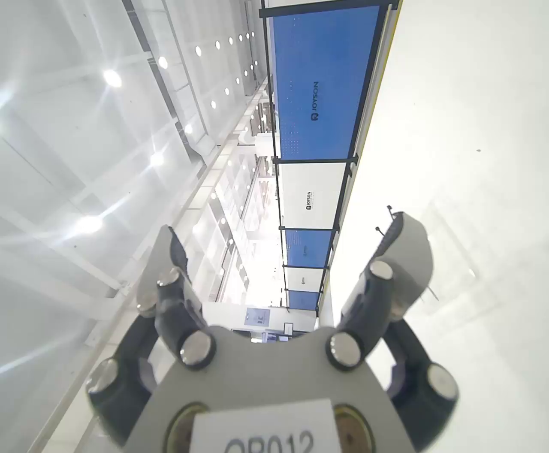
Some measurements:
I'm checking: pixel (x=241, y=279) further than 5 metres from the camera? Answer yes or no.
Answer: Yes.
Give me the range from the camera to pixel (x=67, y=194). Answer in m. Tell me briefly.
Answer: Close to 2.57 metres.
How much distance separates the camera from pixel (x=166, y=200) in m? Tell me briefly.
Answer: I'd estimate 4.31 metres.
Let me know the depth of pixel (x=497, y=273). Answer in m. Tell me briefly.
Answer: 0.15 metres from the camera.
